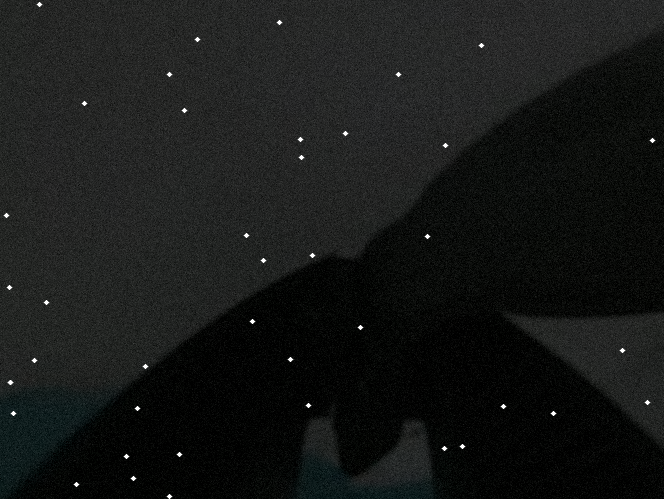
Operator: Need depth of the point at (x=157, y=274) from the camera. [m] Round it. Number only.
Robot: 0.39
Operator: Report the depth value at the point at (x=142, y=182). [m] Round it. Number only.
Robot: 0.40
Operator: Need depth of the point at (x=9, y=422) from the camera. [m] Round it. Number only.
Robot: 0.34
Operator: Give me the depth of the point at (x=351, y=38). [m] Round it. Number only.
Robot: 0.35
